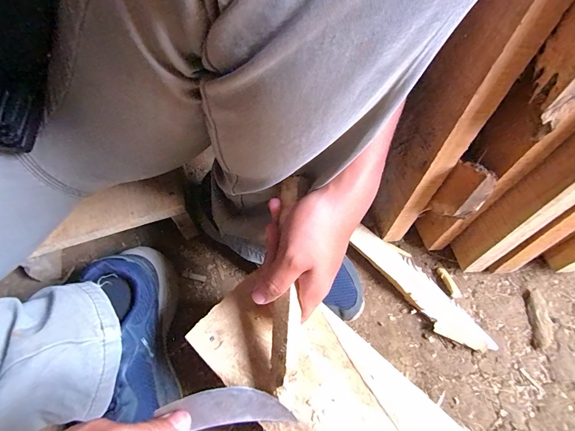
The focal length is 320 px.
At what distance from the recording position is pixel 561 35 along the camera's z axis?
248mm

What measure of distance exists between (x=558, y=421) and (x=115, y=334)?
0.514 m

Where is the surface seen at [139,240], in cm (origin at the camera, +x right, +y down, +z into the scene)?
(-23.4, 3.9, 50.6)

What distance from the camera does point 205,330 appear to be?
0.313 m

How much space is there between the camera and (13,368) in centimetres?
25.0

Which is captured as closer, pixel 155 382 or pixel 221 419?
pixel 221 419

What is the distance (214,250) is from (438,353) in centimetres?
34.8

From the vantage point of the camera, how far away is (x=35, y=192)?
30.3 centimetres

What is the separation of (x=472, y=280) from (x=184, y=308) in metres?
0.424

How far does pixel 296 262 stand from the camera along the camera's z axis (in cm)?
24.9

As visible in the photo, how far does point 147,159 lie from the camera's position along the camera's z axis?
0.323 metres

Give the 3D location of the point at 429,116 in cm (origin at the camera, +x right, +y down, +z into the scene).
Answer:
(15.6, -10.9, 35.3)

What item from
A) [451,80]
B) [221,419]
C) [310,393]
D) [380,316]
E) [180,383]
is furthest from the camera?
[380,316]

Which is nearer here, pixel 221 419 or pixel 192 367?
pixel 221 419

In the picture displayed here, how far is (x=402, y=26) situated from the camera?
4.50 inches

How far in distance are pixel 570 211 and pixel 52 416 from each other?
1.883ft

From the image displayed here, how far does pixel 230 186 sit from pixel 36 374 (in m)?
0.221

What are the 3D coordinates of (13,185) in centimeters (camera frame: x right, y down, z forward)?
(-24.3, -2.6, 28.4)

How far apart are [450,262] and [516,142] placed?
220 mm

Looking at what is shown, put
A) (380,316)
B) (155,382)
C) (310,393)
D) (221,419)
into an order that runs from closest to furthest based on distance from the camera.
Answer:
(221,419)
(310,393)
(155,382)
(380,316)

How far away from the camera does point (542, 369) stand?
0.407m

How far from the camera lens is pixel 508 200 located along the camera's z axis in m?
0.383
